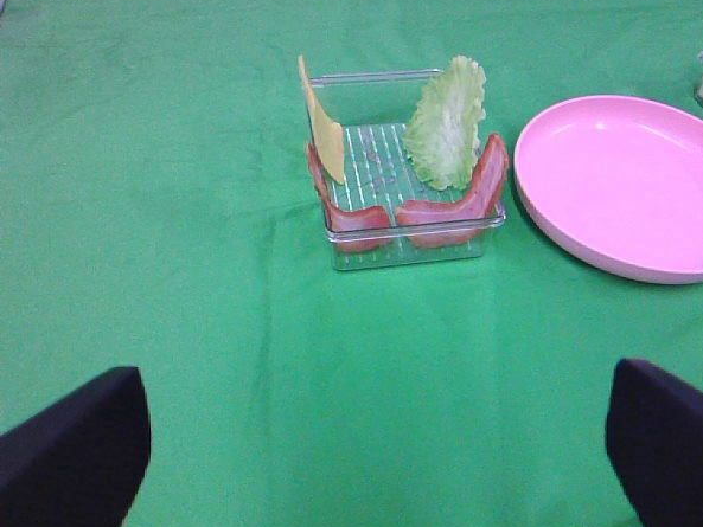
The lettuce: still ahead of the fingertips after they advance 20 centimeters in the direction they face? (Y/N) Y.
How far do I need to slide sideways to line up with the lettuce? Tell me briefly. From here, 6.0 centimeters to the right.
